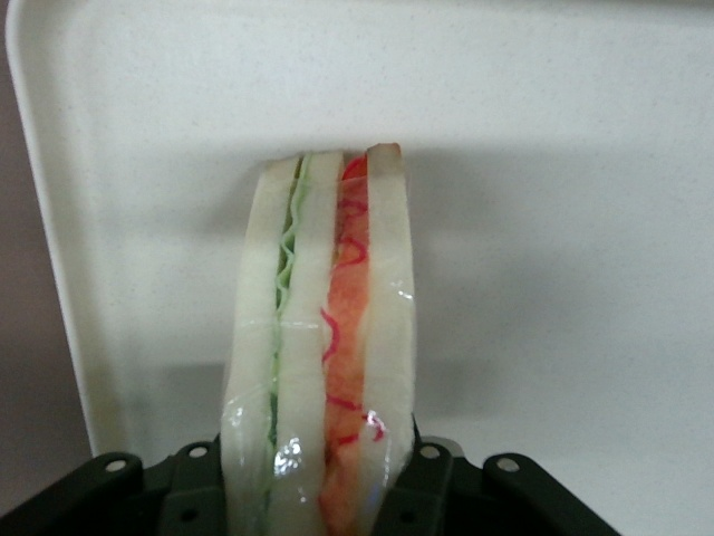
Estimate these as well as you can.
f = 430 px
What's the depth to the sandwich near [324, 335]? -> 0.106 m
What's the image-vertical offset of the sandwich near [324, 335] from the gripper's line in the wrist camera? -> 0.046 m up
